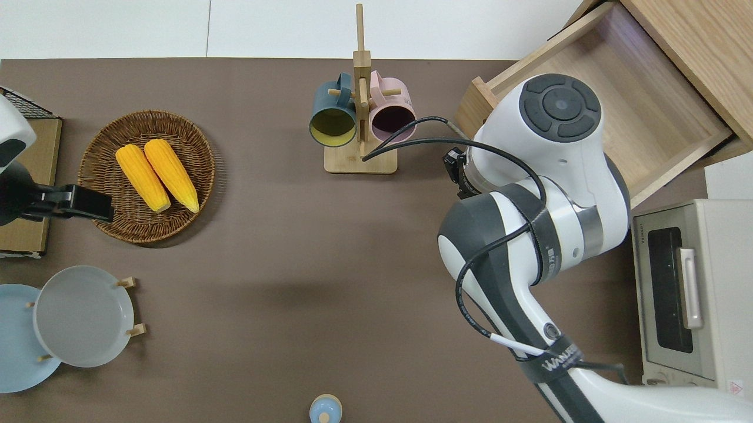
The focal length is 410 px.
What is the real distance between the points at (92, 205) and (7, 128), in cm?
12.6
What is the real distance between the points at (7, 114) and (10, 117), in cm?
0.4
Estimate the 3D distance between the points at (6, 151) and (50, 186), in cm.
11.1
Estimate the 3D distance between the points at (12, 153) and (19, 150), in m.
0.006
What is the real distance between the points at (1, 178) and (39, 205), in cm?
5.4
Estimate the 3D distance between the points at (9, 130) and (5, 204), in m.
0.085
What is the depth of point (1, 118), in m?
0.349
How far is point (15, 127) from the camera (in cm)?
35.0
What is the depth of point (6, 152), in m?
0.353
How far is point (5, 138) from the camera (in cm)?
34.6
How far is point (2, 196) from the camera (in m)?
0.382
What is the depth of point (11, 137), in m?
0.348
